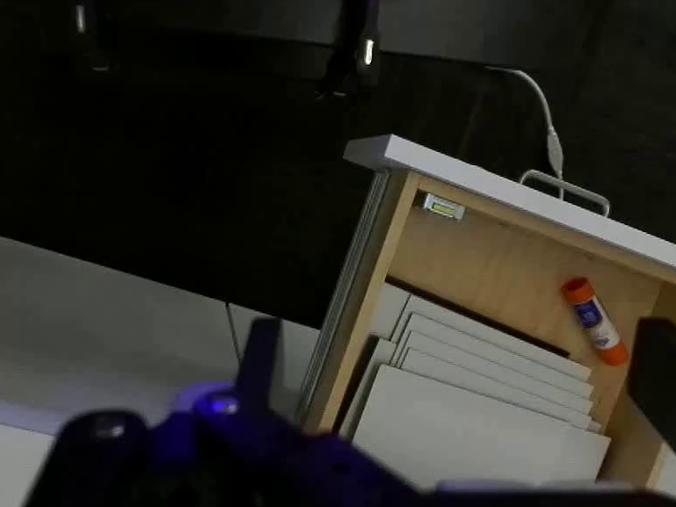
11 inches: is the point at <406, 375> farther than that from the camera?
yep

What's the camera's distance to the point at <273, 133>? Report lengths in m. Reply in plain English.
The range from the camera to the point at <273, 133> is 1.322 meters.

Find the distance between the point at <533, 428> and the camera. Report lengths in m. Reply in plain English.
The range from the camera to the point at <533, 428> is 0.664 meters.

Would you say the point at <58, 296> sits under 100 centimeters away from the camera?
yep

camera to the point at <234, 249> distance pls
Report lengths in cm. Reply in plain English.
In camera coordinates, the point at <234, 249> has a depth of 133.0 centimeters.

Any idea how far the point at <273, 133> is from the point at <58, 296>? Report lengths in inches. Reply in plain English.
The straight-line distance between the point at <273, 133> and the point at <58, 296> is 24.1 inches.

